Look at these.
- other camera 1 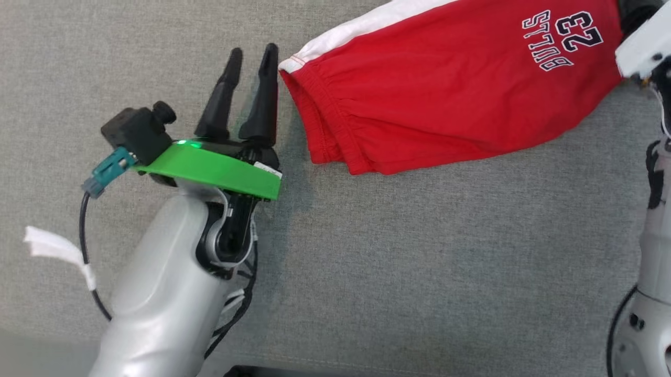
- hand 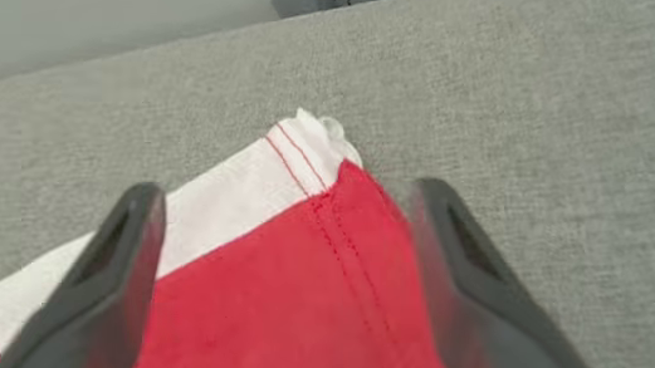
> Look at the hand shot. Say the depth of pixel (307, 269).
18.1 cm or so.
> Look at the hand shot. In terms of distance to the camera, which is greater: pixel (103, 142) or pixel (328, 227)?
Pixel (103, 142) is the farther one.
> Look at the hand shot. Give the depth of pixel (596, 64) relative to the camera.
Close to 19.9 cm.
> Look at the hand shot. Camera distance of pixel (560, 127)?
Depth: 19.0 cm.
